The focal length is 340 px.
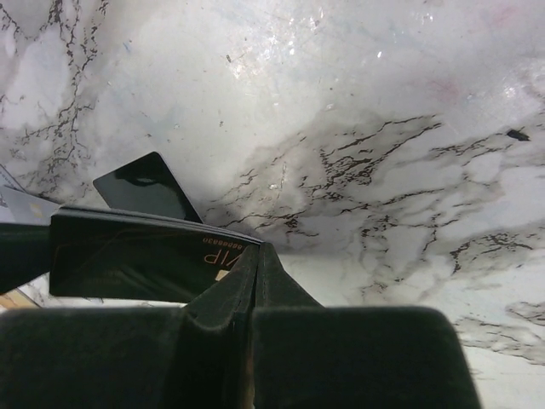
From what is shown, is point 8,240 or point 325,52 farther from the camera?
point 8,240

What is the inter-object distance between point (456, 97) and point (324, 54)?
4.0cm

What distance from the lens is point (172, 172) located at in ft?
0.491

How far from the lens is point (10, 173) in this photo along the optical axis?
197 millimetres

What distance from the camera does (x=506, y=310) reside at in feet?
0.414

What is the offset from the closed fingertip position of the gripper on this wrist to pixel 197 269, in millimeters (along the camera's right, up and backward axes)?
(-29, -9, -2)

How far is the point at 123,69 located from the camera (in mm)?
130

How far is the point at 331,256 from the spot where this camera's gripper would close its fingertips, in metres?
0.031

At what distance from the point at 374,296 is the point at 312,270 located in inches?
1.14

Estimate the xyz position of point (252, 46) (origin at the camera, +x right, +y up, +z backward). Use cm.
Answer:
(-0.7, 5.2, -10.8)

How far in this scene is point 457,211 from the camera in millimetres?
113

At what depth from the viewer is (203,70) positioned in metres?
0.118

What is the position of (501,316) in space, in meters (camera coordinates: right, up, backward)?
(0.088, -0.043, -0.128)

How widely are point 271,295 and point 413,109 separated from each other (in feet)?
0.227

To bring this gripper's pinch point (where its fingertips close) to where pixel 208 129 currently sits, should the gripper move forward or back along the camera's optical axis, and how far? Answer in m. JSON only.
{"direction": "back", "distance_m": 0.018}

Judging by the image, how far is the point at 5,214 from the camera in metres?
0.223

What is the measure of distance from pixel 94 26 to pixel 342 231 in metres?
0.123

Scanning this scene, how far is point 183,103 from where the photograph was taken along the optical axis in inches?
5.07

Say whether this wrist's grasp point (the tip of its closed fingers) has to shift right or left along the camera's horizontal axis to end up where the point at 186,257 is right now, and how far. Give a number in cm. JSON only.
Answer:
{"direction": "left", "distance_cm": 3.3}

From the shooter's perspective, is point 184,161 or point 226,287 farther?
point 184,161

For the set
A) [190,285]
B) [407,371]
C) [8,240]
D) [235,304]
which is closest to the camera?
[407,371]

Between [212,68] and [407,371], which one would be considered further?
[212,68]

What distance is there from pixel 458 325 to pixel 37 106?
215mm

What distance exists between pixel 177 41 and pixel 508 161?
0.375 feet

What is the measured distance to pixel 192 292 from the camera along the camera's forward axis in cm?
15.6

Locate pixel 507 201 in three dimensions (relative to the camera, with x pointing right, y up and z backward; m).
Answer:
(0.074, 0.002, -0.105)

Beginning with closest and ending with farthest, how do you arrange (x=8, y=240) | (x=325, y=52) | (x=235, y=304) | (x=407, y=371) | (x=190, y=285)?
(x=407, y=371), (x=235, y=304), (x=325, y=52), (x=8, y=240), (x=190, y=285)
